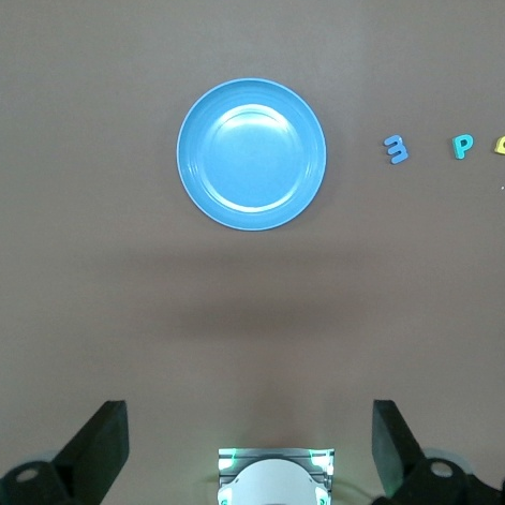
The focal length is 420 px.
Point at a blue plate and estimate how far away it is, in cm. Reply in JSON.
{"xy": [251, 151], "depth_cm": 56.6}
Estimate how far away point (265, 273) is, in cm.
61.5
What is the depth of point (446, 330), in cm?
65.2
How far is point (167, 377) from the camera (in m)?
0.65
